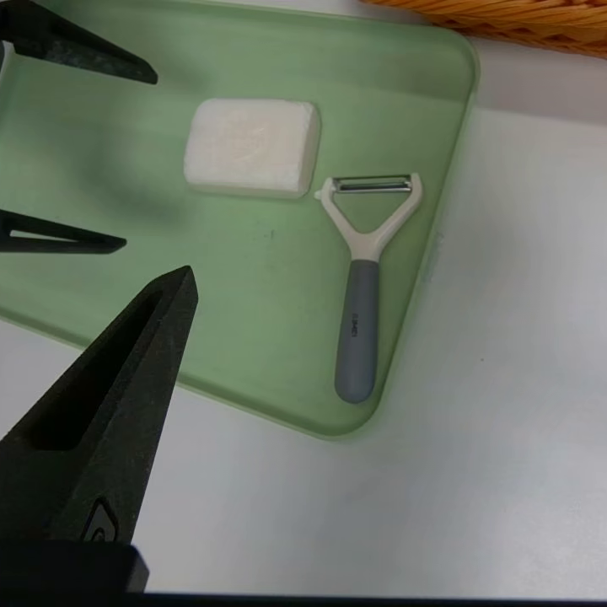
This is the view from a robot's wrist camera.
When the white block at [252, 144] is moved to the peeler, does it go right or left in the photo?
right
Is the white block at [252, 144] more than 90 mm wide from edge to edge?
no
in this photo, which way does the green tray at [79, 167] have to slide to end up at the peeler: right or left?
right
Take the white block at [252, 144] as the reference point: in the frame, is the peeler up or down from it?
down
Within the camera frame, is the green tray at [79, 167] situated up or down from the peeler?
up
